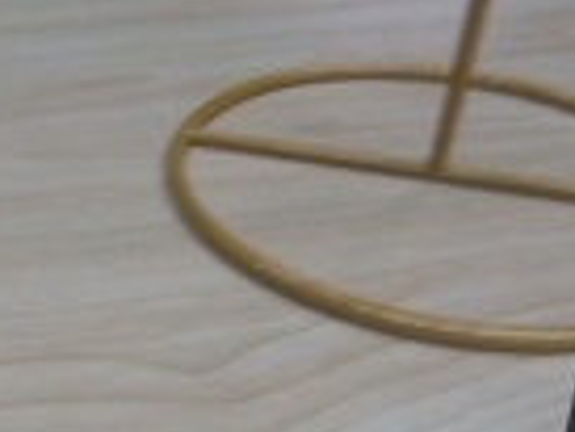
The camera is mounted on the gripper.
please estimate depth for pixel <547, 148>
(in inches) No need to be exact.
around 12 inches

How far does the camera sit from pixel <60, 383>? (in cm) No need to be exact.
around 20 centimeters

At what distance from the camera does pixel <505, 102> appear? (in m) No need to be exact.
around 0.35 meters

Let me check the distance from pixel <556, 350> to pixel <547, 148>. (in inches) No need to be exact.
around 4 inches

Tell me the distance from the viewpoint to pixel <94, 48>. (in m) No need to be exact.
around 0.36 meters

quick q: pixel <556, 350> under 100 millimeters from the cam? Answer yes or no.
no

